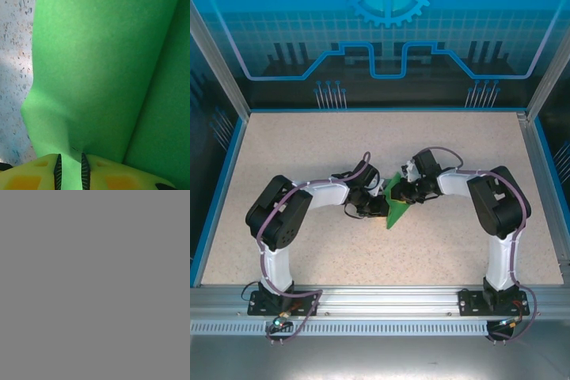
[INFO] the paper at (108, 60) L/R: right
